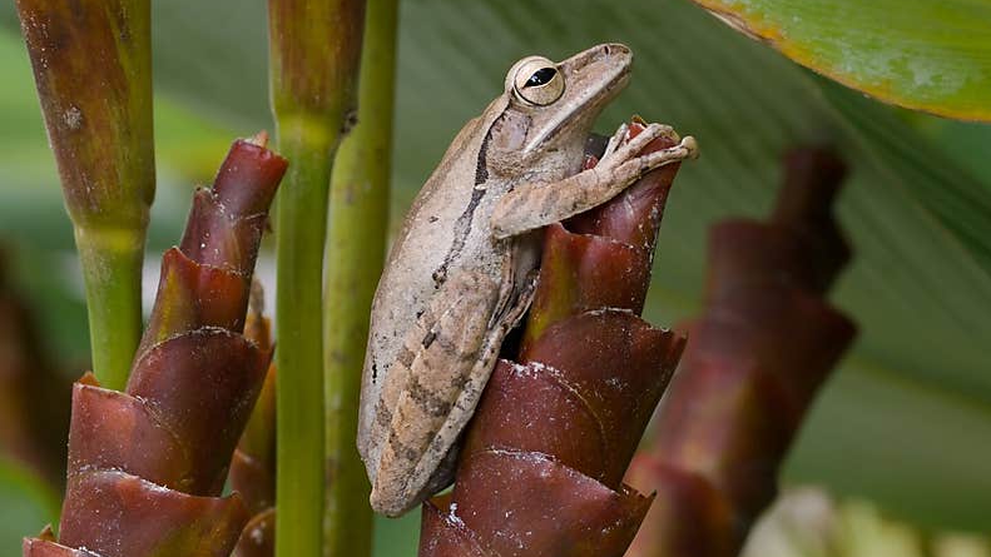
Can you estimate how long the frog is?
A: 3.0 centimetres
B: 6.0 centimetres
B
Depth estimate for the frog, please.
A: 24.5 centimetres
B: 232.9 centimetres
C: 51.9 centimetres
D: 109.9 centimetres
A
